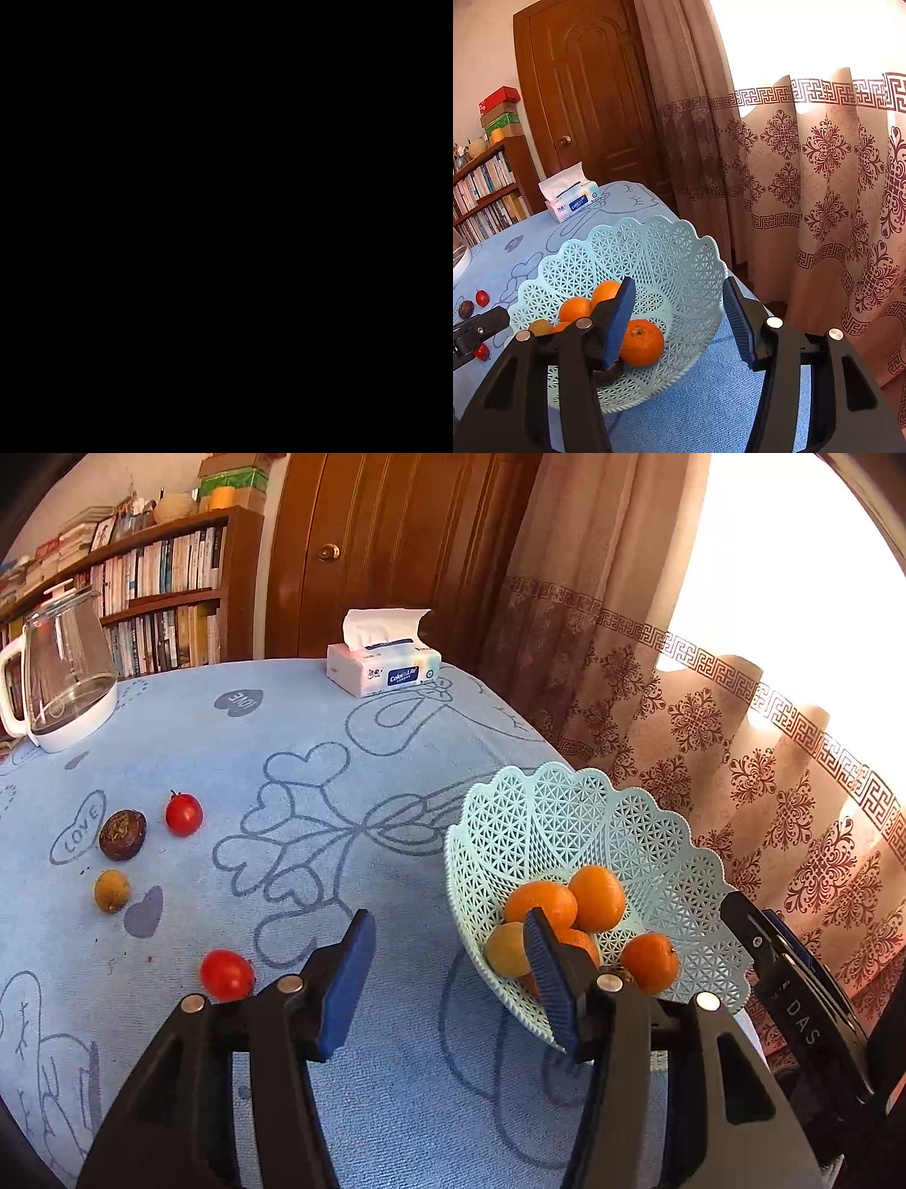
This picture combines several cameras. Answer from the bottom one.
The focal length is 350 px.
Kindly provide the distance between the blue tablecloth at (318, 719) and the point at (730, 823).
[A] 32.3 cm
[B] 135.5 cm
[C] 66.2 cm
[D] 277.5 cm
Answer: [C]
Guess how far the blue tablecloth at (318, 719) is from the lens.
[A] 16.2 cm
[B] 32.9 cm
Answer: [B]
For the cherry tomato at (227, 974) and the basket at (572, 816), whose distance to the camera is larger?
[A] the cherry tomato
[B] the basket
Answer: [B]
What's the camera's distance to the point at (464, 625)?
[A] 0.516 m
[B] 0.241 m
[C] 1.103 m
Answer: [C]
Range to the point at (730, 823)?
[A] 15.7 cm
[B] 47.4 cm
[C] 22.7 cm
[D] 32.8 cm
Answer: [B]
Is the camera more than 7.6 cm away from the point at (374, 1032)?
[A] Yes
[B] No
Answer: [A]
